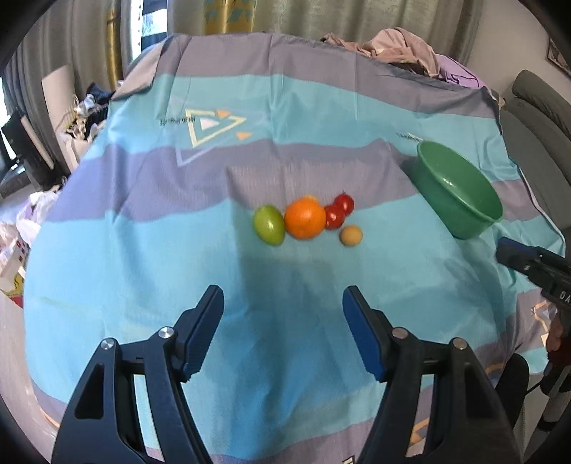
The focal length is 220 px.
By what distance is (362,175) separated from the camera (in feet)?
1.024

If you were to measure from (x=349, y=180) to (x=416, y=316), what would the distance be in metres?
0.206

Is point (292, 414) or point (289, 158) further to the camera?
point (289, 158)

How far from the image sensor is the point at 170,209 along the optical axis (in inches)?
9.41

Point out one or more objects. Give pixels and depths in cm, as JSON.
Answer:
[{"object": "green fruit", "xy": [268, 225], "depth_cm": 22.3}, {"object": "orange", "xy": [305, 218], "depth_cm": 22.4}, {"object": "cloth-covered bench", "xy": [142, 250], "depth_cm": 19.8}, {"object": "small tan fruit", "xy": [351, 235], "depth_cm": 23.9}]

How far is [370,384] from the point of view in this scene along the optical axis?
13.2 cm

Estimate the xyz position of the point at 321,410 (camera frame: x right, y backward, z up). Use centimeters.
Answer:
(2.5, -11.6, -12.5)

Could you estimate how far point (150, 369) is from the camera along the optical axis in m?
0.050

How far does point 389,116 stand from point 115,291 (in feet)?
2.366

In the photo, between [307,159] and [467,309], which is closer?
[467,309]

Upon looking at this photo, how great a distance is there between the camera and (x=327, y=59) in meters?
0.444

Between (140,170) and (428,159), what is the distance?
51.7 centimetres

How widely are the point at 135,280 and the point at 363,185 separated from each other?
12.46 inches

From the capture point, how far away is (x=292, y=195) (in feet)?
0.915

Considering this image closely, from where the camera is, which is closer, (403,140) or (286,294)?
(286,294)

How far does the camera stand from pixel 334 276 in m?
0.222

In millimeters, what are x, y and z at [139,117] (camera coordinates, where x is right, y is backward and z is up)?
(-320, -346, 252)

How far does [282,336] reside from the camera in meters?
0.164
